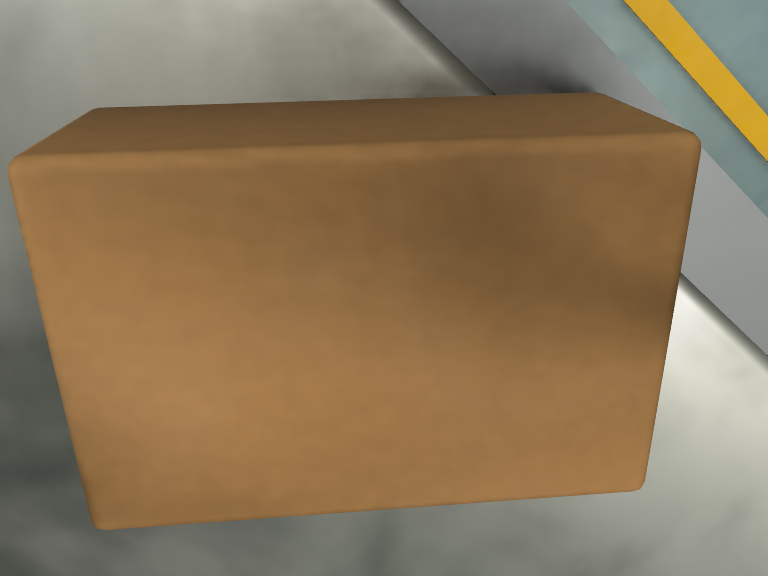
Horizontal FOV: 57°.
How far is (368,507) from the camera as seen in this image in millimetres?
150

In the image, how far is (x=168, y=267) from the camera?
124 millimetres

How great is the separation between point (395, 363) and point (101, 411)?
5.7 centimetres

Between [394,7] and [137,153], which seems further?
[394,7]

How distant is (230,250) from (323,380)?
3.1cm

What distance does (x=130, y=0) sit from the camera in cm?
15.1

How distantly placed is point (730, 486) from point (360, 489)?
139mm

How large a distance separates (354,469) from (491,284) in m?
0.05

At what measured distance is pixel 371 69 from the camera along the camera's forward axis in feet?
0.53

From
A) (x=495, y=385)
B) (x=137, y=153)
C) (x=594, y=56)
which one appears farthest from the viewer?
(x=594, y=56)

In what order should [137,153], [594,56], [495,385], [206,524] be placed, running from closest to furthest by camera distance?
[137,153], [495,385], [594,56], [206,524]

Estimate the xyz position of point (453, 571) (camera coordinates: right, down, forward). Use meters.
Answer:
(0.022, 0.092, 0.227)

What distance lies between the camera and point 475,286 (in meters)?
0.13

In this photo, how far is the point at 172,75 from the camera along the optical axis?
6.23 inches

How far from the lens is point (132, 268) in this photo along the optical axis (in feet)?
0.41

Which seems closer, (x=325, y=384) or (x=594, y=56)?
(x=325, y=384)

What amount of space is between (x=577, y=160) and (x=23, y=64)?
0.12 m

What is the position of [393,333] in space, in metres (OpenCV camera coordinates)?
(0.002, 0.009, 0.133)

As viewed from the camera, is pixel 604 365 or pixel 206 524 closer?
pixel 604 365

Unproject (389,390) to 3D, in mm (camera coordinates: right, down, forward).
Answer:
(1, 20, 138)

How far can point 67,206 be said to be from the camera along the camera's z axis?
0.387ft

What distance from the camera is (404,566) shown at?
0.23 metres

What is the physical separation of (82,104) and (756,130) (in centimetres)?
107.8
